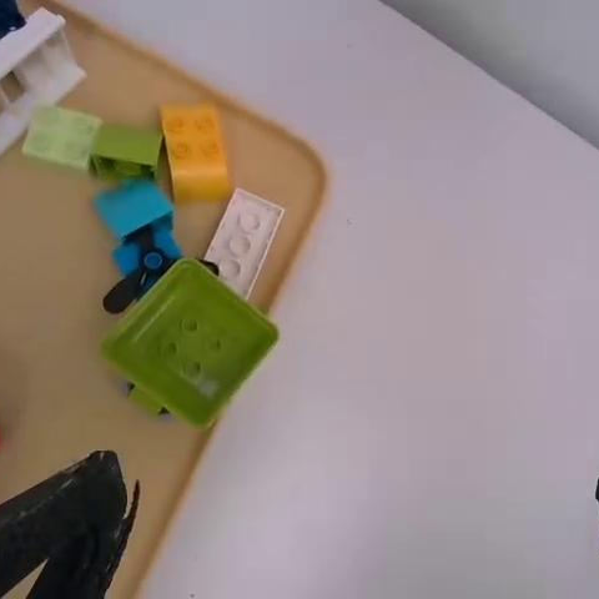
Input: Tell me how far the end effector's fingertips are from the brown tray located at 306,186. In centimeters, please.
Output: About 26.0 cm straight-line.
